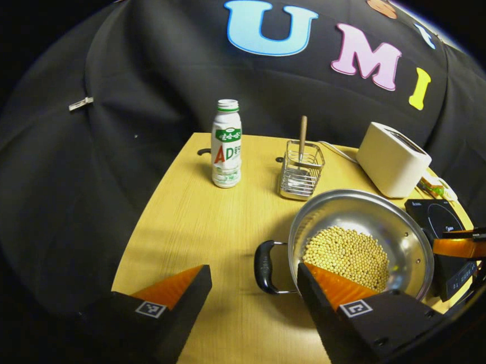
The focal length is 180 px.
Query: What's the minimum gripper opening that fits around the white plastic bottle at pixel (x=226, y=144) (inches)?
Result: ~2.2 inches
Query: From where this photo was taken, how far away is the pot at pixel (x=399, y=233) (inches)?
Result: ~9.7 inches
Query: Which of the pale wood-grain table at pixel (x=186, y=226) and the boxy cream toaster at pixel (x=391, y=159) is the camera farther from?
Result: the boxy cream toaster
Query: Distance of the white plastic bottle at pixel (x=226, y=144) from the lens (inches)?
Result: ~12.4 inches
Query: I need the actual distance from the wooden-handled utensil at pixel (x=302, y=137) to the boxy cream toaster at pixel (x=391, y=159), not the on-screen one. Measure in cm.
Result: ~26.2 centimetres
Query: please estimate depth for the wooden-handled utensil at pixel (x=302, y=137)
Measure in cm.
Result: ~38.0 centimetres
